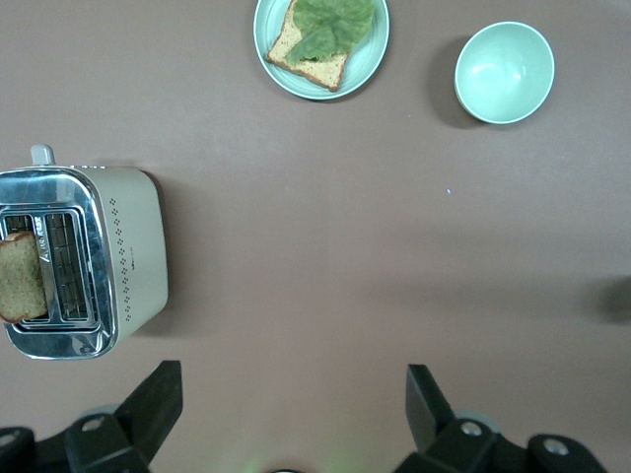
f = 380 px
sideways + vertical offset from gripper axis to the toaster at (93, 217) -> Left: 26.4 cm, then up: 6.4 cm
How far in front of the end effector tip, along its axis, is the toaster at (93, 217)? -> 30.2 cm
